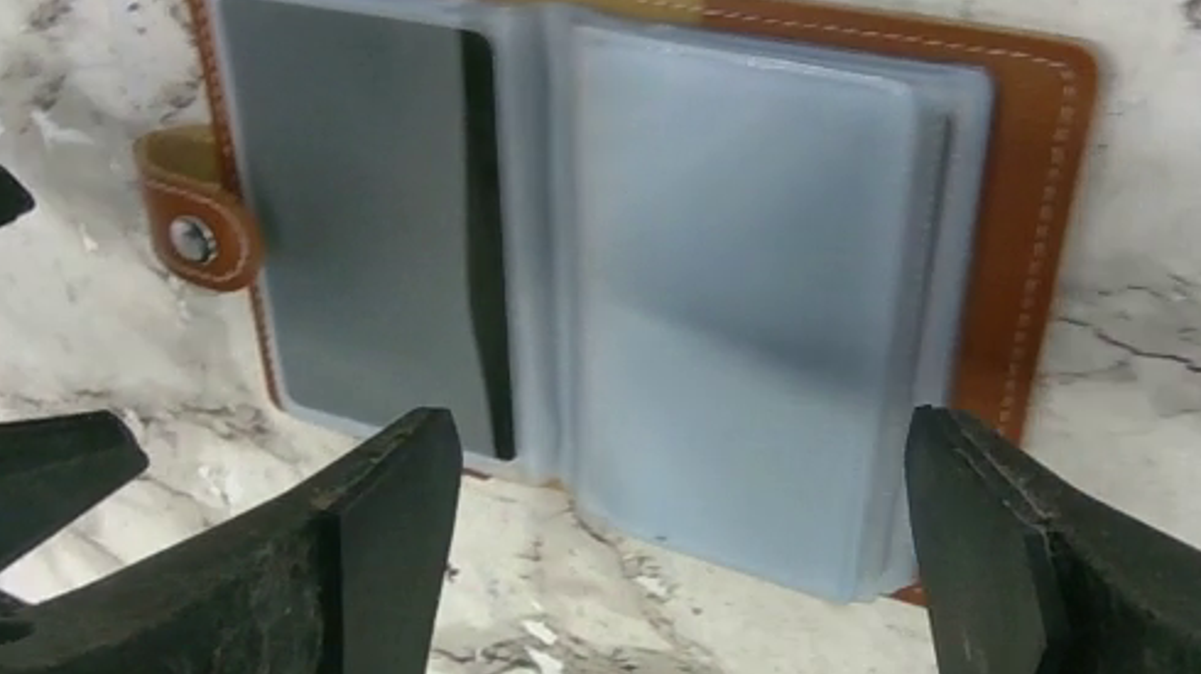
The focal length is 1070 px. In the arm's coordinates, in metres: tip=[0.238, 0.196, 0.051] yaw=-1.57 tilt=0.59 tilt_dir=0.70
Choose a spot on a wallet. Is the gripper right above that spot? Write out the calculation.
Wallet: at (636, 216)
Where the gripper would land: (753, 349)
Error right in the picture ~ -0.020 m
Error up in the picture ~ 0.020 m
Picture right, in the arm's axes = (cos(yaw), sin(yaw)) = (cos(-1.57), sin(-1.57)) = (0.001, -1.000)
Picture up, in the arm's axes = (-sin(yaw), cos(yaw)) = (1.000, 0.001)
Move = error right * picture right + error up * picture up = -0.020 * (0.001, -1.000) + 0.020 * (1.000, 0.001) = (0.020, 0.020) m
Goal = tip + move = (0.238, 0.196) + (0.020, 0.020) = (0.258, 0.216) m
Distance to move = sqrt(0.020**2 + 0.020**2) = 0.028 m
Lined up (within 0.02 m)? 0.028 >= 0.02, so no
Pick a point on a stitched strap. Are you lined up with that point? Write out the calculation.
Stitched strap: at (202, 224)
Where the gripper would land: (753, 349)
Error right in the picture ~ -0.106 m
Error up in the picture ~ 0.010 m
Picture right, in the arm's axes = (cos(yaw), sin(yaw)) = (cos(-1.57), sin(-1.57)) = (0.001, -1.000)
Picture up, in the arm's axes = (-sin(yaw), cos(yaw)) = (1.000, 0.001)
Move = error right * picture right + error up * picture up = -0.106 * (0.001, -1.000) + 0.010 * (1.000, 0.001) = (0.010, 0.106) m
Goal = tip + move = (0.238, 0.196) + (0.010, 0.106) = (0.248, 0.302) m
Distance to move = sqrt(0.010**2 + 0.106**2) = 0.106 m
Lined up (within 0.02 m)? 0.106 >= 0.02, so no
